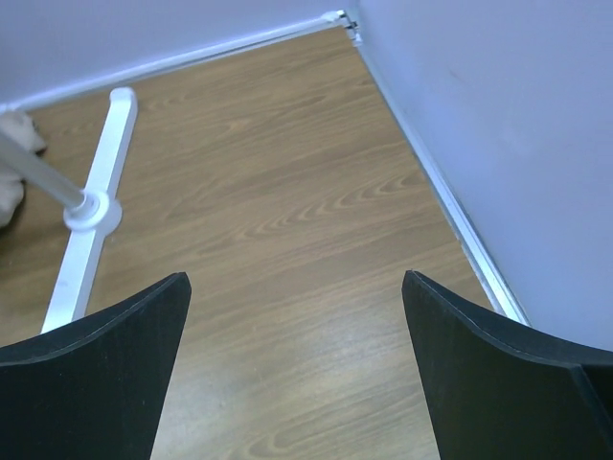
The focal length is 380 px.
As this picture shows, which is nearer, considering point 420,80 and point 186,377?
point 186,377

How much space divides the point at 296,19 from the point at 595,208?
19.62 inches

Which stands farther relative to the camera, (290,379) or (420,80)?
(420,80)

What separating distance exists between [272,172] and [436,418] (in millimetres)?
387

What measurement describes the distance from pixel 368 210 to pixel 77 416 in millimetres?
384

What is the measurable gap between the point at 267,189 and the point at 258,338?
17.7 centimetres

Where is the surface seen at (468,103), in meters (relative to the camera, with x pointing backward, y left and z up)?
(-0.400, -0.171, 0.138)

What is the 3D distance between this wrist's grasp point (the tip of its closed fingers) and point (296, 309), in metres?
0.25

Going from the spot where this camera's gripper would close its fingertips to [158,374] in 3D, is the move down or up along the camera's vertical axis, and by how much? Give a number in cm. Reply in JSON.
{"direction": "down", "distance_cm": 2.6}

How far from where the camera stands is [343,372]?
0.37 metres

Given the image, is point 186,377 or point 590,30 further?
point 186,377

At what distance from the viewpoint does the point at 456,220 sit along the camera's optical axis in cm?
42.6

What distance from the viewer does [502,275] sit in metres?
0.40

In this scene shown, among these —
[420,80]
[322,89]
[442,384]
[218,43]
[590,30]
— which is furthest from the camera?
[218,43]

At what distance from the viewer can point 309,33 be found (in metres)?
0.57

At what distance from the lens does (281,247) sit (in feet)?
1.39

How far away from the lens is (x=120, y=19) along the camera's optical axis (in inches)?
20.02

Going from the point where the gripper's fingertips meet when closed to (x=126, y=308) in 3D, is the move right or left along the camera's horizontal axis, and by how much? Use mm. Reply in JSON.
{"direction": "left", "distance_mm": 45}

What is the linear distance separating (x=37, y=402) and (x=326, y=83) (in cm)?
52.1

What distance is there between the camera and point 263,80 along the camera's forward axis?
1.754 ft

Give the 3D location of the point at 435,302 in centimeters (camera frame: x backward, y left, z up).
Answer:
(-11.1, -3.7, -2.1)

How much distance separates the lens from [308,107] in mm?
508

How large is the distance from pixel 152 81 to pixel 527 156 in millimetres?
498

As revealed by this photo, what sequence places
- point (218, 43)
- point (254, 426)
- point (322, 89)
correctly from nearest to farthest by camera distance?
1. point (254, 426)
2. point (322, 89)
3. point (218, 43)

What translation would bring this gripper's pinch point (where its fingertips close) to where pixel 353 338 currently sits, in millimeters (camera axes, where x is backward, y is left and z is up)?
(-229, -51, -88)

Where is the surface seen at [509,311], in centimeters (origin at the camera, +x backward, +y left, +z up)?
(-38.2, -20.5, -8.2)

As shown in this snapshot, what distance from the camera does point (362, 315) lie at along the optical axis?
15.26 inches
